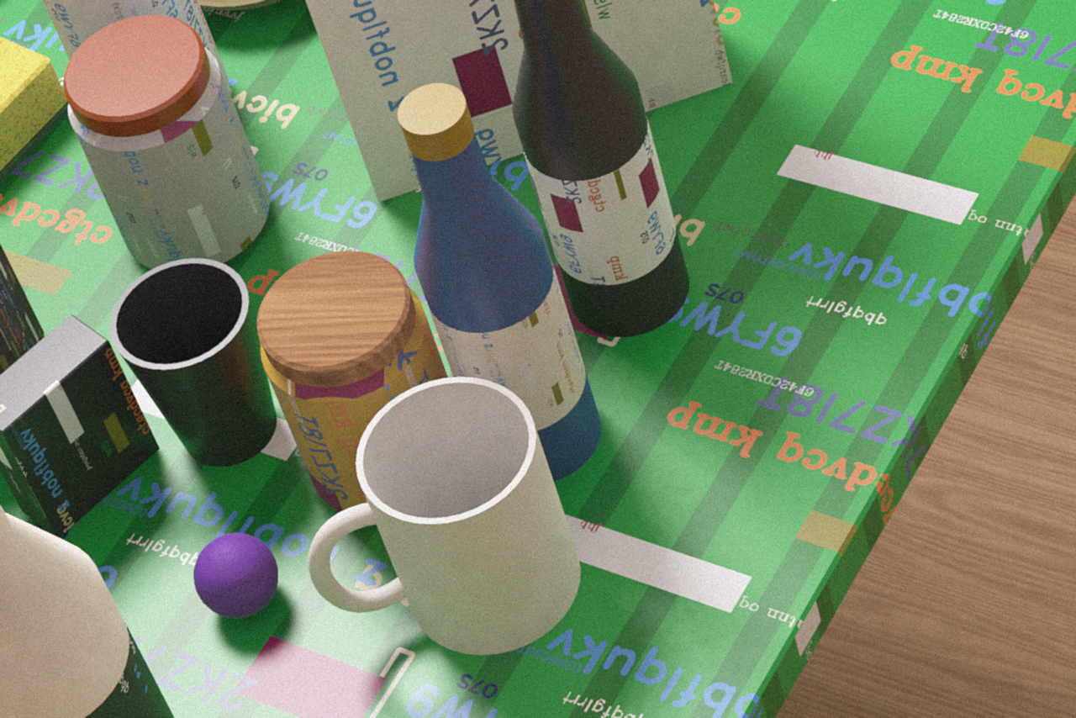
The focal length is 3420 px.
[request] Tell me how far into the scene pixel [786, 278] sits, measured from the camera.
Options: 0.82 m | 1.67 m
[reply] 1.67 m
[request] Please compute the straight-line distance between the box at [69, 426] and the ball at [235, 575].
Options: 0.12 m | 0.06 m | 0.03 m | 0.25 m
[reply] 0.12 m
[request] Compute the depth of the mug at [472, 556] in camera coordinates.
Options: 1.03 m | 0.70 m | 1.51 m | 0.48 m
[reply] 1.51 m
[request] i need the depth for the ball at [235, 575]
Options: 0.88 m | 1.58 m
[reply] 1.58 m
[request] Does the box at [69, 426] fall at a range of less than 1 m from the camera?
Options: No | Yes
[reply] No
[request] How far back from the lens is the jar at [165, 141]?
Options: 1.68 m | 2.38 m
[reply] 1.68 m
[request] the depth at pixel [318, 445]?
Options: 1.59 m | 0.83 m
[reply] 1.59 m
